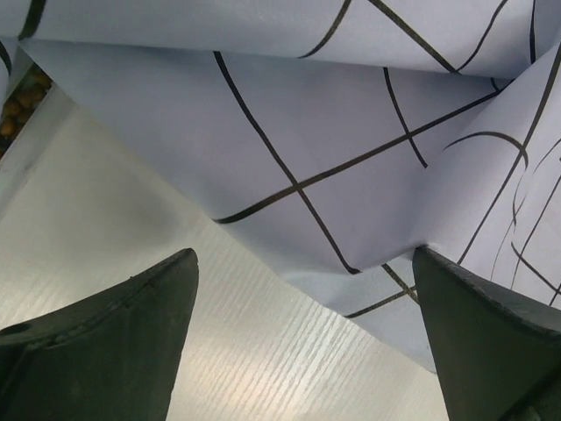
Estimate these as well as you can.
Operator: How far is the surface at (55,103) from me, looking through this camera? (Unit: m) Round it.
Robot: Approx. 0.14 m.
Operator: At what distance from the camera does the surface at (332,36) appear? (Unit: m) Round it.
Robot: Approx. 0.14 m.
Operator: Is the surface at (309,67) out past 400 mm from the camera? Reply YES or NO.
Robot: NO.
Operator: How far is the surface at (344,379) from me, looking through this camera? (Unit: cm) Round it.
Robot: Approx. 22 cm.
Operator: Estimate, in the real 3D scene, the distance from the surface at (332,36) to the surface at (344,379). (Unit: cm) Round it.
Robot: Approx. 19 cm.
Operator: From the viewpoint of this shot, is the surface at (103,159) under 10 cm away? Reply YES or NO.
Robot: NO.
